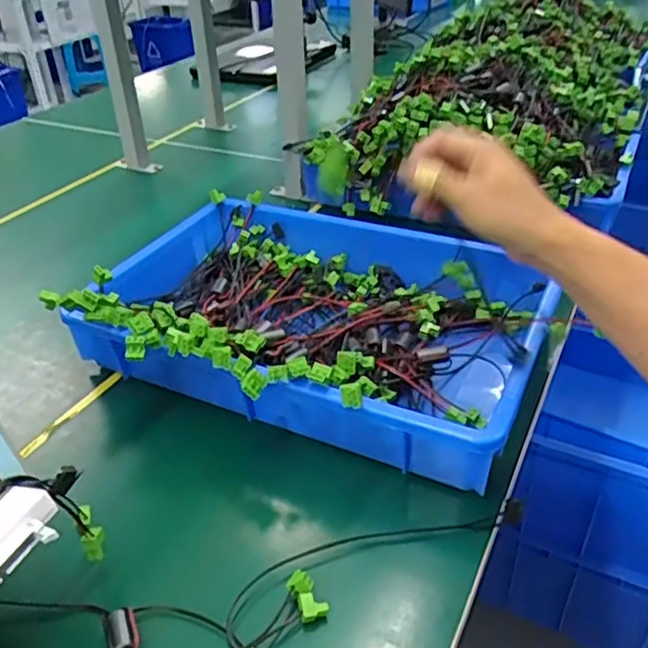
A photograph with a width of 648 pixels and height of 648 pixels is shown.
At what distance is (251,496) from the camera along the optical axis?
0.546 m

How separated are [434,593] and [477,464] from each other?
0.312 feet

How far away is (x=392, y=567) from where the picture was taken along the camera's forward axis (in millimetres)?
460

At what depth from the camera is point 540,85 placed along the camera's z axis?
91.6 centimetres

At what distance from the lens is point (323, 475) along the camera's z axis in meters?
0.546

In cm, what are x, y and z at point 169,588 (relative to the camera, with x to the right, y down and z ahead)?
(-11.9, 20.4, 49.3)

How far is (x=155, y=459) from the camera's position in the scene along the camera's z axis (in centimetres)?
57.0

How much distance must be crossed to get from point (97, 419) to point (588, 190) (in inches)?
24.16

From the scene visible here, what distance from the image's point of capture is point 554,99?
91.8 centimetres

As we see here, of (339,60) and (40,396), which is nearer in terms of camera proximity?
(40,396)

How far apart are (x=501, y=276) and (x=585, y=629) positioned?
78.7 cm

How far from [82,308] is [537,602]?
0.960 meters

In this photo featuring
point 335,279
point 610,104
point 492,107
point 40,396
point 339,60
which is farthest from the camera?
point 339,60

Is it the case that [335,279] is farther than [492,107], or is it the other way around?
[492,107]

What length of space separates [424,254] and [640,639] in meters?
0.823

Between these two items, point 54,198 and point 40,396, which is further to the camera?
point 54,198

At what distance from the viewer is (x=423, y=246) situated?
0.713 m

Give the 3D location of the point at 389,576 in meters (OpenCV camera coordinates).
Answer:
(0.046, 0.178, 0.454)

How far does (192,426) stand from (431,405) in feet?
0.714

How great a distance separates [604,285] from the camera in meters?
0.448

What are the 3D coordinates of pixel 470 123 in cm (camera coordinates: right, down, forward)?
(18.0, -24.8, 79.3)

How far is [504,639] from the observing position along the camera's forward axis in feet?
3.819

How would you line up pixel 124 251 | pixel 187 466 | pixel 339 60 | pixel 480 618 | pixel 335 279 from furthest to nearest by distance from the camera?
pixel 339 60, pixel 480 618, pixel 124 251, pixel 335 279, pixel 187 466
